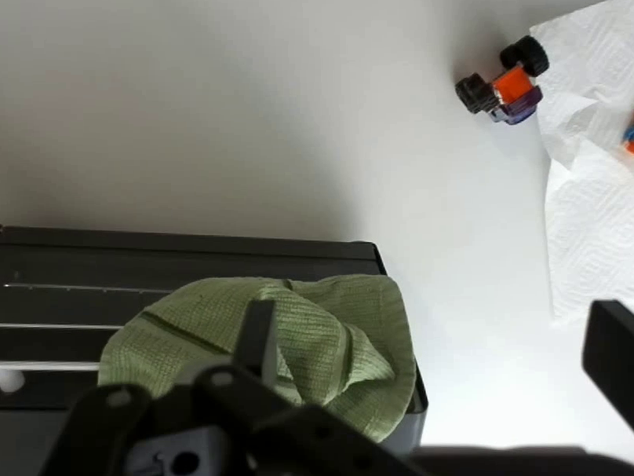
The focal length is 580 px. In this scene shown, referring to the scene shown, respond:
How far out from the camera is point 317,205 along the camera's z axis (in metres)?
0.48

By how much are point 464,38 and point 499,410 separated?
36.6 cm

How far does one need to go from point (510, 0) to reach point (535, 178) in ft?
0.47

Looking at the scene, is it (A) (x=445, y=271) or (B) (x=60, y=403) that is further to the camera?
(A) (x=445, y=271)

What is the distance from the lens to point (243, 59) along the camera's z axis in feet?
1.41

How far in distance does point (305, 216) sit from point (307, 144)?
6.0 cm

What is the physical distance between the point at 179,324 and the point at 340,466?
18.8 centimetres

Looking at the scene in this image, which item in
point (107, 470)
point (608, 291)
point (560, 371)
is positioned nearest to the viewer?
point (107, 470)

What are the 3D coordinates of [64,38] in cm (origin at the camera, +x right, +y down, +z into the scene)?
(-17.8, -14.1, 41.4)

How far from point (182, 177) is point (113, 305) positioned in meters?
0.13

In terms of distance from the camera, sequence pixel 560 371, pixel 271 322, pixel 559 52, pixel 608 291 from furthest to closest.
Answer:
pixel 560 371
pixel 608 291
pixel 559 52
pixel 271 322

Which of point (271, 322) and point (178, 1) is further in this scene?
point (178, 1)

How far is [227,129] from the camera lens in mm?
448

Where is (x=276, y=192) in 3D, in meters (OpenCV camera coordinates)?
(-0.033, -0.037, 0.472)

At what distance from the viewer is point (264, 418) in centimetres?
9.7

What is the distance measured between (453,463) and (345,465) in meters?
0.02

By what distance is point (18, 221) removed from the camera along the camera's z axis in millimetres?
462

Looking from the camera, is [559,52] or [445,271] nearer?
[559,52]

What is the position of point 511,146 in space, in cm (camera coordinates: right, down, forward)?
(15.9, -7.5, 47.3)

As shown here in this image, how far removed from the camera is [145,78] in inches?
16.90

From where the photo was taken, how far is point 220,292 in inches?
10.69

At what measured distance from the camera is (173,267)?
1.355ft

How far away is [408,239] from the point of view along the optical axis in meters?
0.50
